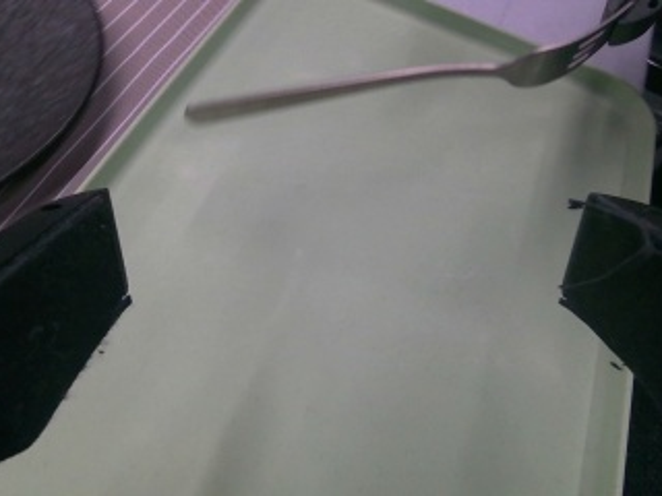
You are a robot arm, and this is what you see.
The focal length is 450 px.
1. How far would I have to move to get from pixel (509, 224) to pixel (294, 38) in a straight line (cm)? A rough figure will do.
17 centimeters.
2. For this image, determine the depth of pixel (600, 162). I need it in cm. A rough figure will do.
28 centimeters.
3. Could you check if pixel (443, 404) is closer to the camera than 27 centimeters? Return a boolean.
True
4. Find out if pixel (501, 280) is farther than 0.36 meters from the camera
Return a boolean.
False
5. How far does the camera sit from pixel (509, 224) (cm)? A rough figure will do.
25 centimeters.
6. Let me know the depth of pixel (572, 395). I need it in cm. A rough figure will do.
21 centimeters.
